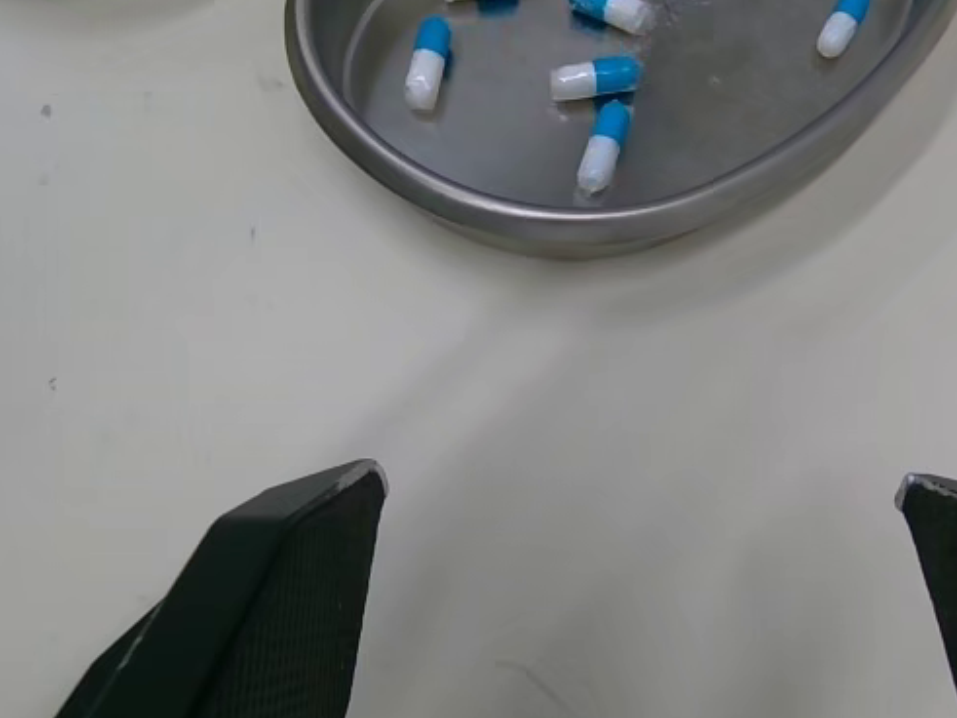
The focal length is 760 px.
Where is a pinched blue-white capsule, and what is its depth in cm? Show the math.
Location: (609, 75)
Endpoints: (552, 84), (639, 71)
Apparent size = sqrt((639 - 552)^2 + (84 - 71)^2) = 88 px
Physical size: about 2.0 cm
Distance from the camera = focal length * physical size / apparent size = 760 * 2.0 / 88 = 17.3 cm
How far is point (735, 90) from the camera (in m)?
0.185
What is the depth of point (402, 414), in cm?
15.7
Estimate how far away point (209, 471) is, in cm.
15.1
